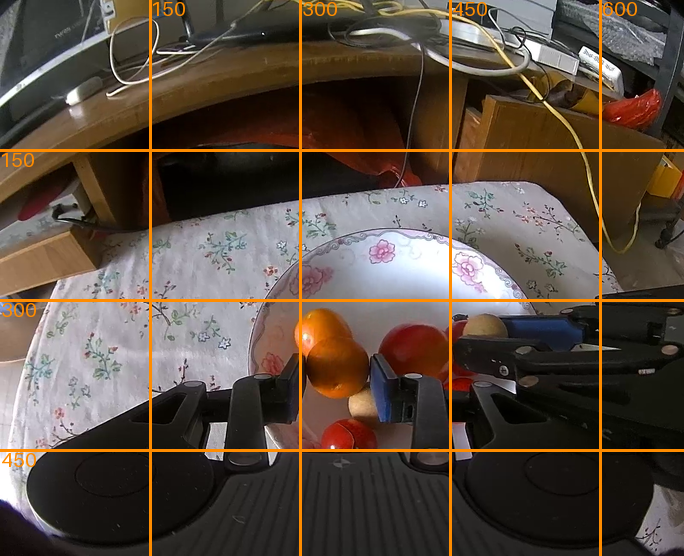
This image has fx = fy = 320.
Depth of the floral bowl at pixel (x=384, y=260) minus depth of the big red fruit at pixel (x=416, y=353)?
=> ~2.9 in
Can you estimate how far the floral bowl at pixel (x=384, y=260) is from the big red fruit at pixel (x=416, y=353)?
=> ~3.6 in
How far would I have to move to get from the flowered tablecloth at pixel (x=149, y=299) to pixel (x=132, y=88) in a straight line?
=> ~8.9 in
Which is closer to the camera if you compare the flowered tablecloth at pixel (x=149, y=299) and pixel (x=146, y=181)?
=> the flowered tablecloth at pixel (x=149, y=299)
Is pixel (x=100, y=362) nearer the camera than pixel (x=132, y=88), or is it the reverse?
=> pixel (x=100, y=362)
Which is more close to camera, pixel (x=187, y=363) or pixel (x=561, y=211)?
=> pixel (x=187, y=363)
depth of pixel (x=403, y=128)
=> ~17.7 in
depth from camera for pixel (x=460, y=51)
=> ~10.4 in
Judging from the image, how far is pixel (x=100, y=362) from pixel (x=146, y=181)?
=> ~7.9 in
